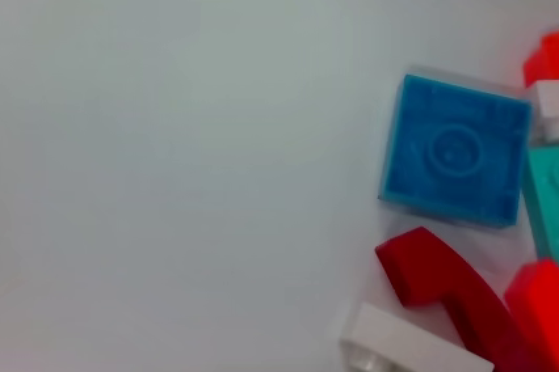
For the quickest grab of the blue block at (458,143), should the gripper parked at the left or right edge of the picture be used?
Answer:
right
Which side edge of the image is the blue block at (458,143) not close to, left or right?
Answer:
left
